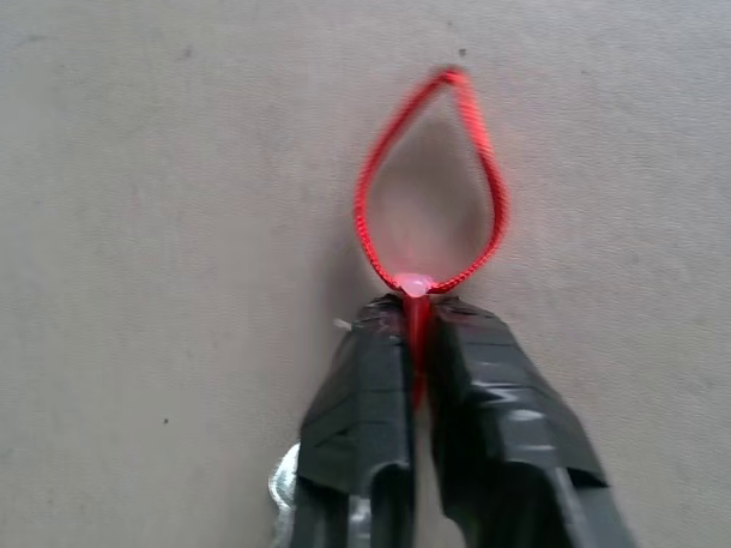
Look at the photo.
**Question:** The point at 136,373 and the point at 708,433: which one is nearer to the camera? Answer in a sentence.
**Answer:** In the depth comparison of the point at 136,373 and the point at 708,433, the closer one is the point at 708,433.

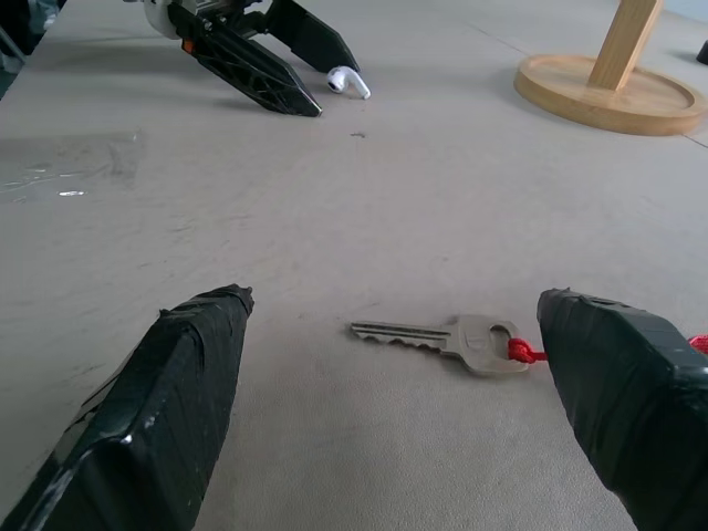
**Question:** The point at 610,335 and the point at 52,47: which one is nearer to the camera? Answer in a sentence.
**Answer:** In the depth comparison of the point at 610,335 and the point at 52,47, the closer one is the point at 610,335.

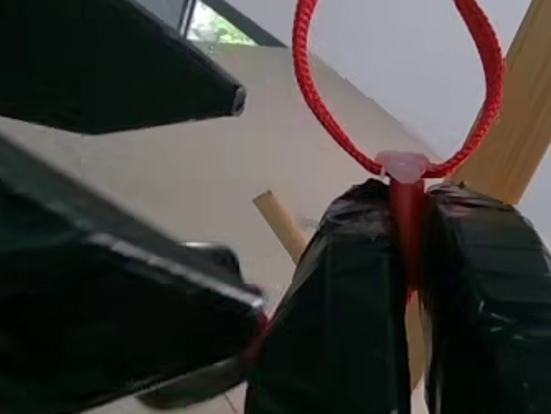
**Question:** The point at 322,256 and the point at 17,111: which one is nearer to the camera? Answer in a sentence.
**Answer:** In the depth comparison of the point at 322,256 and the point at 17,111, the closer one is the point at 322,256.

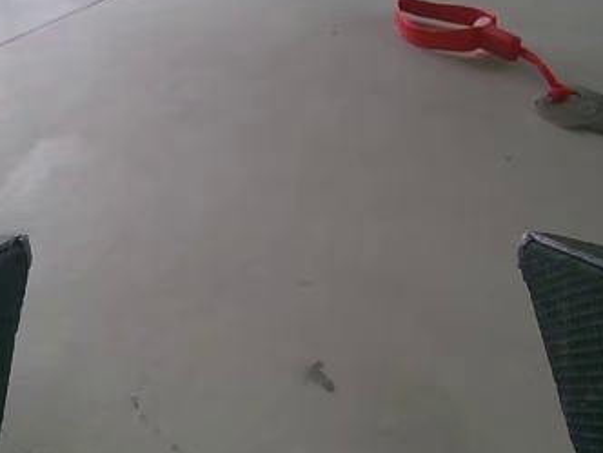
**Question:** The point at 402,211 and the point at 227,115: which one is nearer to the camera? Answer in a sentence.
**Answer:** In the depth comparison of the point at 402,211 and the point at 227,115, the closer one is the point at 402,211.

